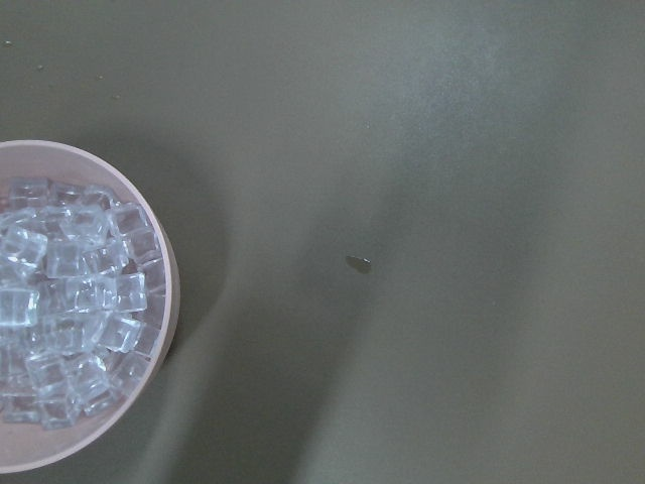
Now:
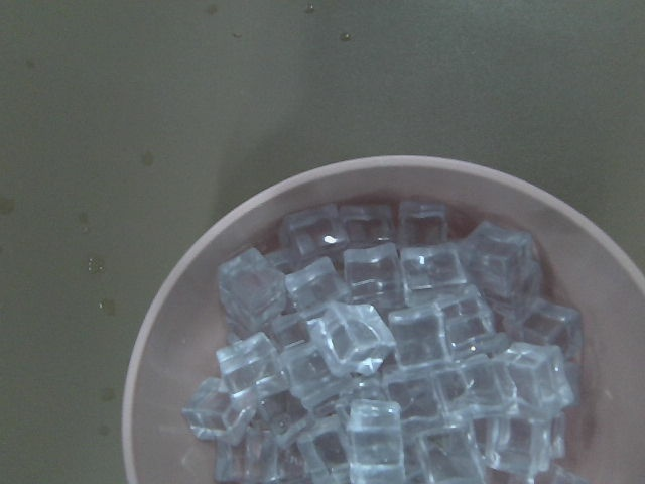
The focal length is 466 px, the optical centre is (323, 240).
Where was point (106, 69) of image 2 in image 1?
out of view
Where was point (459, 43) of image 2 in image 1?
[179, 110]
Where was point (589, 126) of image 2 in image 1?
[248, 170]
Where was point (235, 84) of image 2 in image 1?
[41, 113]
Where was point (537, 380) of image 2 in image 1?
[132, 294]
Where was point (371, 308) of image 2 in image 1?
[44, 237]
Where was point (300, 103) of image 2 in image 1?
[77, 130]
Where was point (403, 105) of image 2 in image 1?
[139, 141]
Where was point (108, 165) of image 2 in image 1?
out of view
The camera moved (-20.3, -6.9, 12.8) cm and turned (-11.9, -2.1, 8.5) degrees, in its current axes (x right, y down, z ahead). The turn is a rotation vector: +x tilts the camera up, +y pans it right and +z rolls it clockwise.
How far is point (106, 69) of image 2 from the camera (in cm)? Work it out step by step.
Match in image 1: out of view, so can't triangulate
Estimated depth ≈ 26.5 cm
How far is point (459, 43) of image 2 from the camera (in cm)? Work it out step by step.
Match in image 1: (179, 110)
Lens distortion: small
Corrected for the turn = (179, 110) rotated by (11.9, 2.1, -8.5) degrees = (161, 24)
Disparity in x = 161 - 459 = -298 px
Pixels from centre = 161 - 323 = -162 px
Depth = (focal length × move right - pixels from centre × move ahead) / disparity = (466 × (-20.3) - (-162) × 12.8) / (-298) = (-9459.8 - (-2073.6)) / (-298) = -7386.2 / (-298) = 24.8 cm
